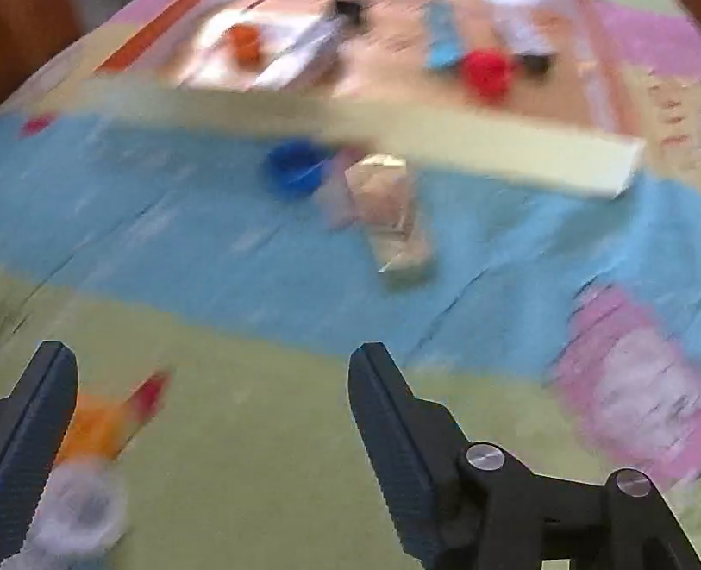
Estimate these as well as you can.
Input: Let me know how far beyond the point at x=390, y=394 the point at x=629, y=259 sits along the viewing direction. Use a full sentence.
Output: Depth-wise, the point at x=629, y=259 exceeds the point at x=390, y=394 by 116 millimetres.
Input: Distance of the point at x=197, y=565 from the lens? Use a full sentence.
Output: Looking through the camera, the point at x=197, y=565 is about 143 millimetres away.
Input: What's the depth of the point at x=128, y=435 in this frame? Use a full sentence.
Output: The distance between the camera and the point at x=128, y=435 comes out to 170 millimetres.
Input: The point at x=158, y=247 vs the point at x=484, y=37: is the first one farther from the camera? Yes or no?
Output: no
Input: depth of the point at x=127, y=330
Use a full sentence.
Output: From the lens, the point at x=127, y=330 is about 198 millimetres away.
